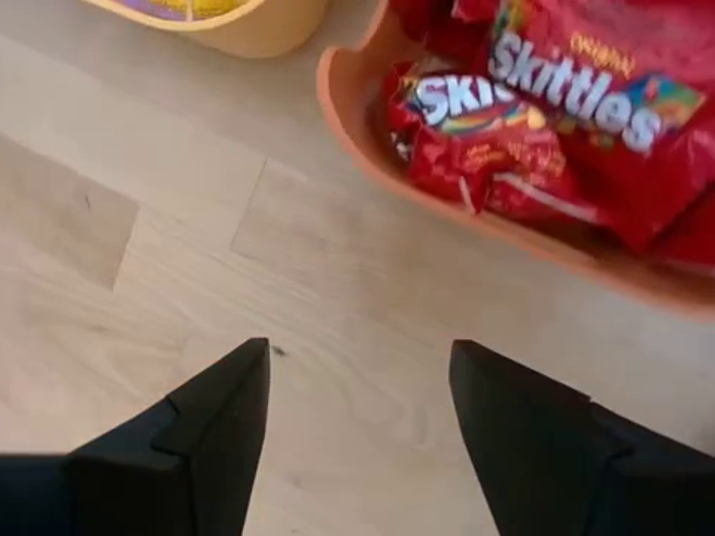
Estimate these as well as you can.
I want to know how far the surface at (x=474, y=444) is from the camera. -> 3.8in
Measure how far the surface at (x=474, y=444) and the surface at (x=182, y=335) are from each other. -> 6.8in
Which object lies further away from the lens, the surface at (x=26, y=343) or the surface at (x=395, y=235)? -> the surface at (x=26, y=343)
Give the depth of the surface at (x=510, y=264) relative to the camera. -> 8.1in
What depth would a depth sensor at the camera report for the surface at (x=64, y=36)? -> 8.7in
I need the actual distance from the surface at (x=64, y=36) to the surface at (x=361, y=224), not the on-screen one. -> 6.7in
how far away is the surface at (x=182, y=335) from the camera in this shot -> 9.1in
